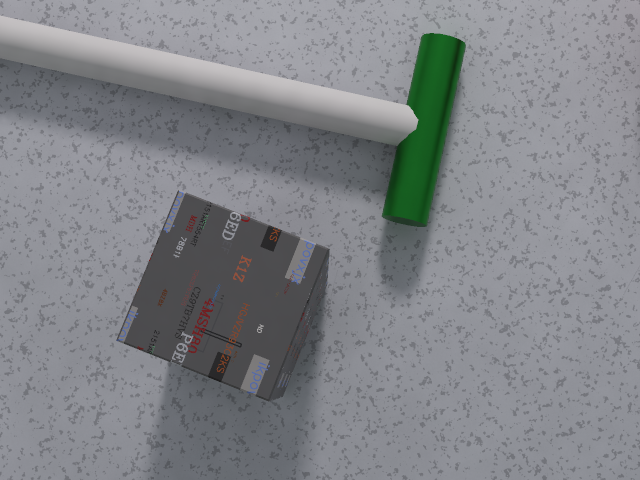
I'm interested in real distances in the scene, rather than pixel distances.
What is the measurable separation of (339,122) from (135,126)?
123 millimetres

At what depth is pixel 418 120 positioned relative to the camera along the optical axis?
2.372 ft

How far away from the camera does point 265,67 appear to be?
2.469ft

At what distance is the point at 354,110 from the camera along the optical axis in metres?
0.724

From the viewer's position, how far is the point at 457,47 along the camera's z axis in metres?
0.729

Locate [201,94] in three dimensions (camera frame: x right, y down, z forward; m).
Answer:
(-0.069, -0.085, 0.729)

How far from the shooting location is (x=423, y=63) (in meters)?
0.729

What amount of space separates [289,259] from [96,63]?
24.7cm

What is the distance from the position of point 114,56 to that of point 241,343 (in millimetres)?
258

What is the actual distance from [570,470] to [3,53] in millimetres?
409

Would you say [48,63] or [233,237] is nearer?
[233,237]

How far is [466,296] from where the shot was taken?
2.418 feet

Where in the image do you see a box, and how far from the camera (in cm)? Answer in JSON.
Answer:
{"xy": [227, 297], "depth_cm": 53.8}

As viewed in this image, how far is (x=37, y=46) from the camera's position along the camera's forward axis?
0.728 metres

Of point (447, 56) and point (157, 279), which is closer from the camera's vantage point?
point (157, 279)

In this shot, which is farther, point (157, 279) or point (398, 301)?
point (398, 301)

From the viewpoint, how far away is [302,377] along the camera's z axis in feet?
2.401

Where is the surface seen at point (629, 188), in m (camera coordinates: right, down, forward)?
(0.184, -0.031, 0.744)
